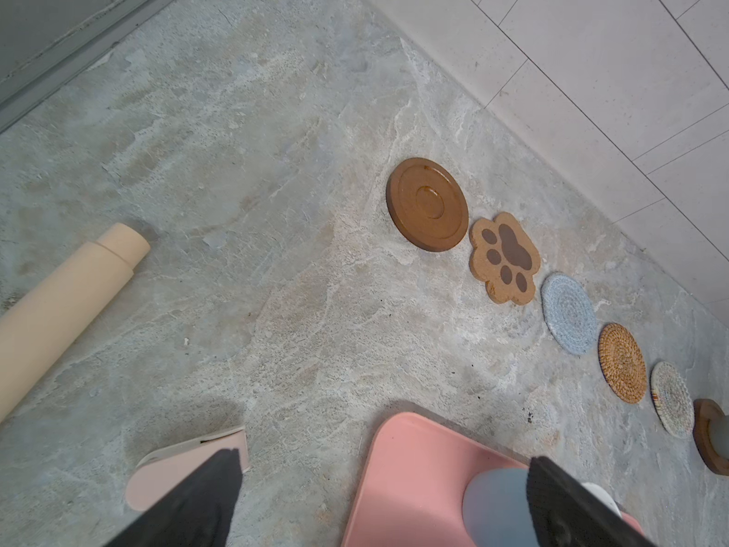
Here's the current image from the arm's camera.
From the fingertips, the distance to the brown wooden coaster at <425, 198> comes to 31.1 cm.
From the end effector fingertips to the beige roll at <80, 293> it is 21.4 cm.
